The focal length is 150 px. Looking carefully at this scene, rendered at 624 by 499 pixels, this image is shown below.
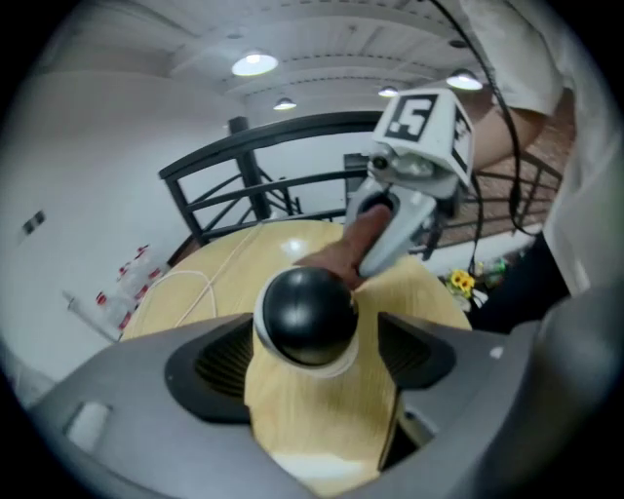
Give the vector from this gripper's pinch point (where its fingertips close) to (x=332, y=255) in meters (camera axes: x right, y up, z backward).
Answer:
(0.010, 0.044, -0.027)

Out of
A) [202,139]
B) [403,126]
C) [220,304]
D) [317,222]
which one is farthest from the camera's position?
[202,139]

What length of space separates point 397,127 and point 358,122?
0.418 m

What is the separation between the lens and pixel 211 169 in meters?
2.131

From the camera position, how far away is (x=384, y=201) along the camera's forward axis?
154mm

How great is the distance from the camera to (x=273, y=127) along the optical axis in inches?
15.76

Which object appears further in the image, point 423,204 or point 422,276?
point 422,276

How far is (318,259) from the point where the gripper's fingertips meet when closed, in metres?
0.050

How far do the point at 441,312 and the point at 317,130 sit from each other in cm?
56.3

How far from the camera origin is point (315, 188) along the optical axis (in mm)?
4288

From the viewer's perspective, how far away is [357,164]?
3.714 meters

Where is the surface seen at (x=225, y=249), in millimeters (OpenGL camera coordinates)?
(-202, -8, -309)

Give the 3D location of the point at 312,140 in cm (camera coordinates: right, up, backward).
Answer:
(-3.4, 265.5, -327.5)

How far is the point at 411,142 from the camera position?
0.093 m

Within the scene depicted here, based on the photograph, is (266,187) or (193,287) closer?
(193,287)

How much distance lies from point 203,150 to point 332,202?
441.7 cm

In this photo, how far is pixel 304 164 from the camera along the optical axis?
3621mm

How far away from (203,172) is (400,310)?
2935 mm

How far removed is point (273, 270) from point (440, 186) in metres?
0.240

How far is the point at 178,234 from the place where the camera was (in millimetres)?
1594

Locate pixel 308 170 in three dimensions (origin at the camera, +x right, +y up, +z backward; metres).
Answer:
(-0.141, 2.039, -3.722)

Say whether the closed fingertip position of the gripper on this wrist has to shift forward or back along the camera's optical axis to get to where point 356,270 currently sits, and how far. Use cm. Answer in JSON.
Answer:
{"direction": "forward", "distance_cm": 3.0}

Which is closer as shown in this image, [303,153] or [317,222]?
[317,222]

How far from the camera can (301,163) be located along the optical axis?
3.604 meters

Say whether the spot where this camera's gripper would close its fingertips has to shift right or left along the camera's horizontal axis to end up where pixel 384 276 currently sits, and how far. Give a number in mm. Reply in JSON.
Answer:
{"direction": "right", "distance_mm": 91}

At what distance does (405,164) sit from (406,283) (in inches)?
5.74

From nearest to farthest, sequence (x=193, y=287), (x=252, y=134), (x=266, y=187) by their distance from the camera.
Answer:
(x=193, y=287), (x=252, y=134), (x=266, y=187)
